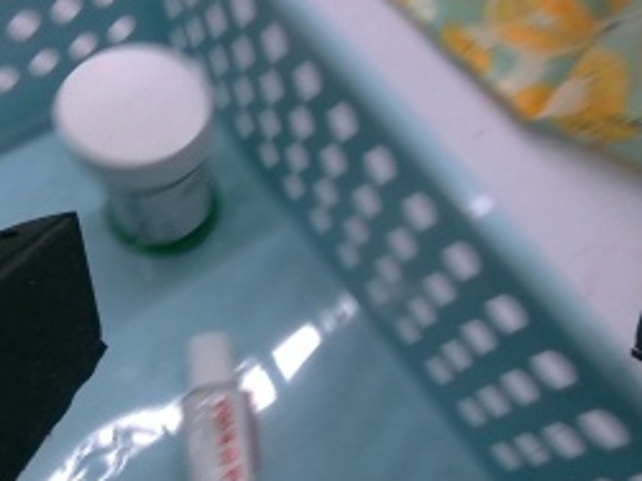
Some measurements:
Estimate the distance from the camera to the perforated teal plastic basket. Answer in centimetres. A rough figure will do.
12
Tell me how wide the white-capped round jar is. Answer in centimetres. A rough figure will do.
4
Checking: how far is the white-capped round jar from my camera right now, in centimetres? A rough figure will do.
15
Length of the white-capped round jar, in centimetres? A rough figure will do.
6
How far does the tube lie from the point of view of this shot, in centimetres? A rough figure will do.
15
